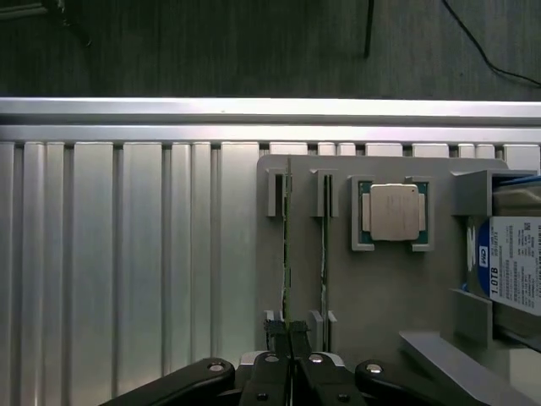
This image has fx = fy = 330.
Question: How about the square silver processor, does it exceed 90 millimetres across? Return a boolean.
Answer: false

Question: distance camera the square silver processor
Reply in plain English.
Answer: The square silver processor is at a depth of 254 millimetres.

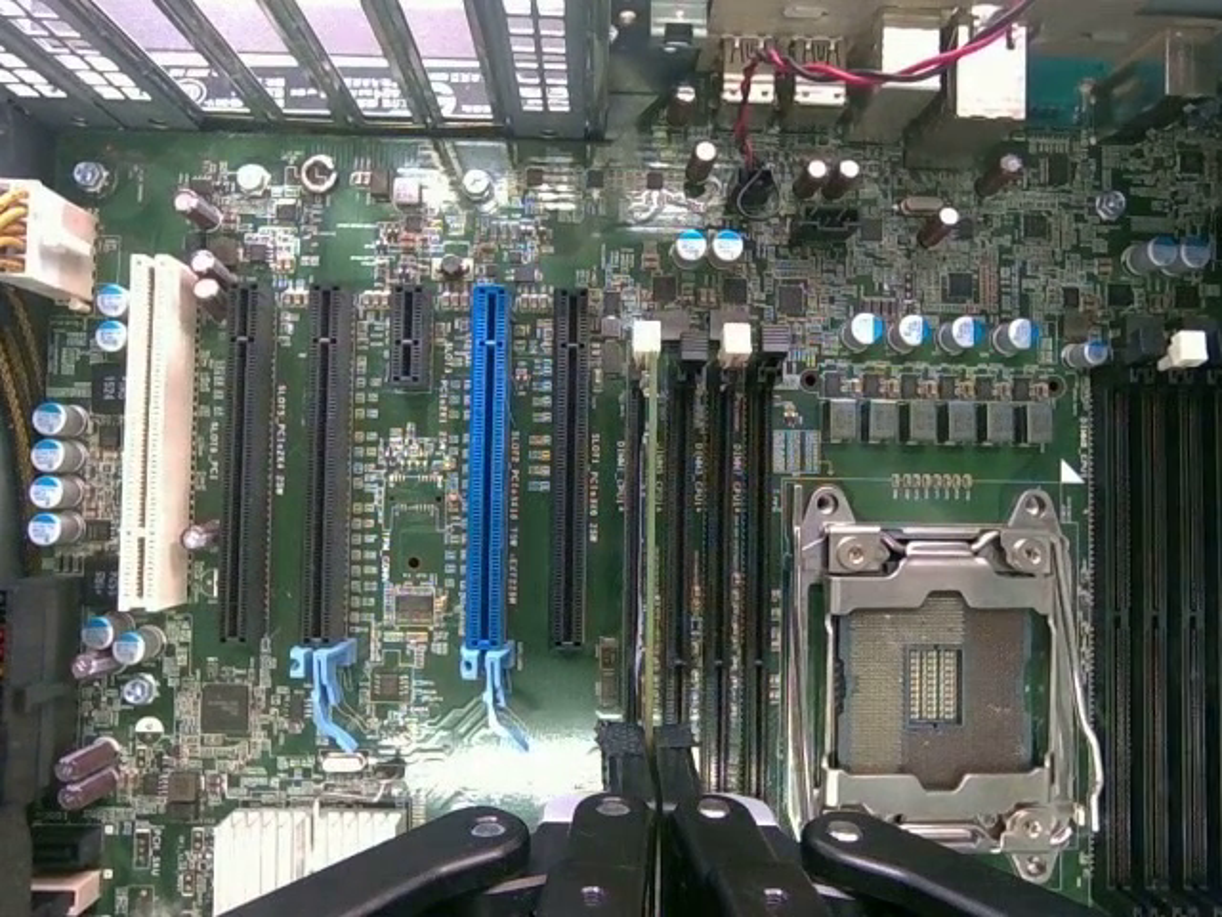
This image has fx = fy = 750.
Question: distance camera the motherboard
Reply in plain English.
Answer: The motherboard is at a depth of 195 millimetres.

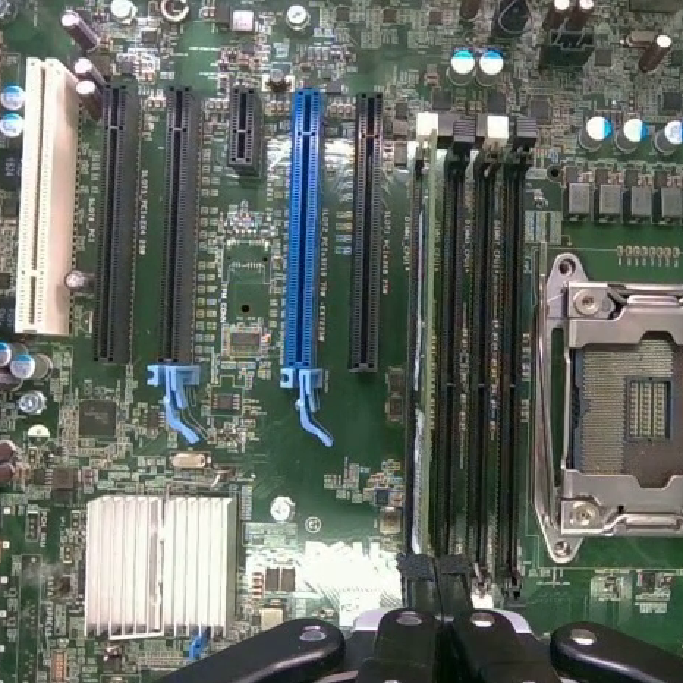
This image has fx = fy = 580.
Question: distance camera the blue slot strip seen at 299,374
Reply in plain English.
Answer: The blue slot strip seen at 299,374 is at a depth of 178 millimetres.

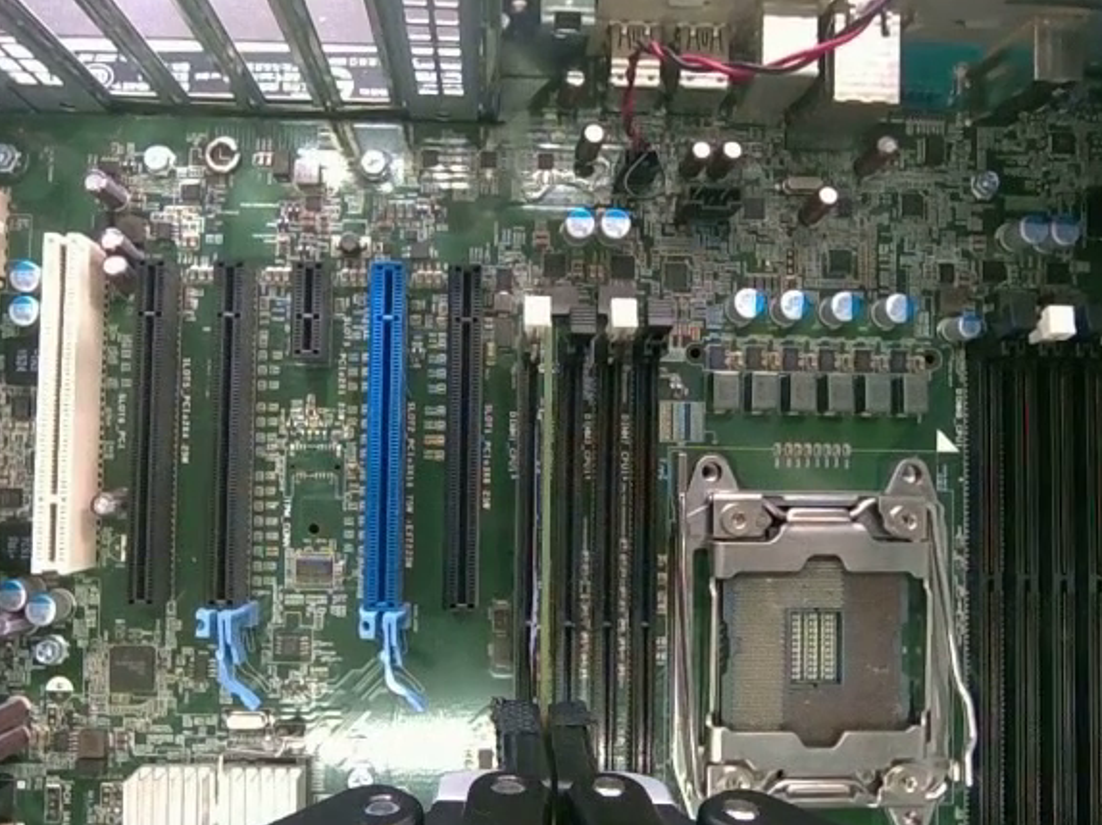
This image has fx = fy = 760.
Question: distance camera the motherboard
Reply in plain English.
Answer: The motherboard is at a depth of 198 millimetres.

